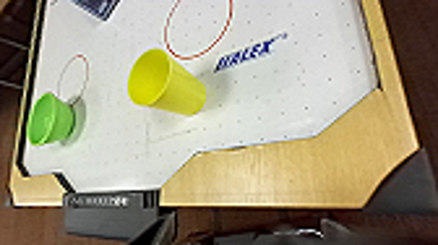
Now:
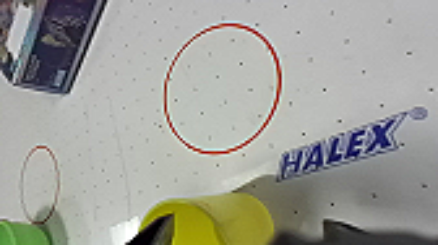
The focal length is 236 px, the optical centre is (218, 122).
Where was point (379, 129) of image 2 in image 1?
[266, 43]
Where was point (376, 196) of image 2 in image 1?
[255, 78]
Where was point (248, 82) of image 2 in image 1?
[215, 17]
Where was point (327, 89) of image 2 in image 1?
[250, 22]
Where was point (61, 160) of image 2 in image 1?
[91, 65]
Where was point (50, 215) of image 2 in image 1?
[77, 101]
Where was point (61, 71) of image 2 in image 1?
[103, 3]
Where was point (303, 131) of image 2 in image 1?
[233, 45]
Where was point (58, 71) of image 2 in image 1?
[101, 2]
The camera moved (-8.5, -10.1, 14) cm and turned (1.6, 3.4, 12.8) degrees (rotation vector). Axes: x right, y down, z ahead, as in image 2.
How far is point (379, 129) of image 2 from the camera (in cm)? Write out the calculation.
Match in image 1: (266, 43)
Lens distortion: small
Without the rotation = (266, 43) rotated by (-1.6, -3.4, -12.8) degrees = (234, 44)
Shift in x = 234 − 379 = -145 px
Pixels from centre = 234 − 218 = 16 px
Depth = (focal length × move right − pixels from centre × move ahead) / shift = (236 × (-8.5) − 16 × 14) / (-145) = (-2006 − 224) / (-145) = -2230 / (-145) = 15.4 cm
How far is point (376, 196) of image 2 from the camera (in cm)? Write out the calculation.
Match in image 1: (255, 78)
Lens distortion: small
Without the rotation = (255, 78) rotated by (-1.6, -3.4, -12.8) degrees = (231, 80)
Shift in x = 231 − 376 = -145 px
Pixels from centre = 231 − 218 = 13 px
Depth = (focal length × move right − pixels from centre × move ahead) / shift = (236 × (-8.5) − 13 × 14) / (-145) = (-2006 − 182) / (-145) = -2188 / (-145) = 15.1 cm
